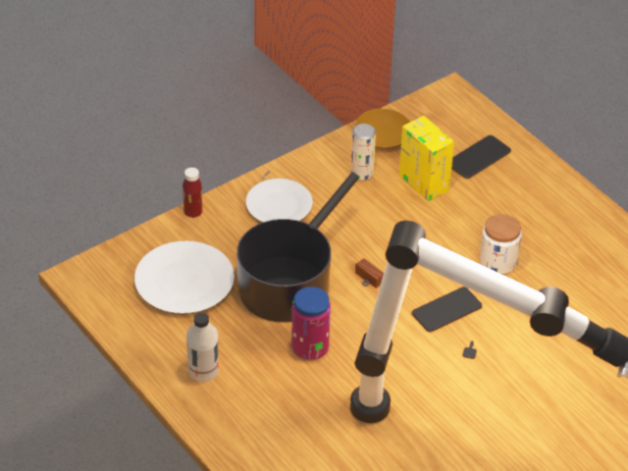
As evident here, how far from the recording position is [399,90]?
5755 mm

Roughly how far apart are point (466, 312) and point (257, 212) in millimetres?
537

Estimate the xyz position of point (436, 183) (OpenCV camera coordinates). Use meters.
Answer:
(0.275, -0.118, 4.026)

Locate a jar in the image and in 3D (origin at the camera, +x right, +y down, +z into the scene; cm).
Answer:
(310,323), at (-0.7, 17.8, 362.2)

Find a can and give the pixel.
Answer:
(363,151)

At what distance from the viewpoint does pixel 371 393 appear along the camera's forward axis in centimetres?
355.1

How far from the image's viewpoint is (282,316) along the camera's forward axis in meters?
3.768

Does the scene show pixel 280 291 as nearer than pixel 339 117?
Yes

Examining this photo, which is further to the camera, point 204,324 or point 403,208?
point 403,208

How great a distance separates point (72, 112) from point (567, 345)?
2.376m

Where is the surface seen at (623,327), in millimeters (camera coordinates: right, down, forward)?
(657, 195, 3795)

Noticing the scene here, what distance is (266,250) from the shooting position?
3.890 meters

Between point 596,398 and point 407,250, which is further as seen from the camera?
point 596,398

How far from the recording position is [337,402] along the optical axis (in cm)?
363.1

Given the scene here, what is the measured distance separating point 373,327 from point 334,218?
2.064 ft

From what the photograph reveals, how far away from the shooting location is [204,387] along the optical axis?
3.652m

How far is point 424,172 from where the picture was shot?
13.159 feet

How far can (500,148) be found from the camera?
4173 millimetres

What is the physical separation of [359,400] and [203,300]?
1.435ft
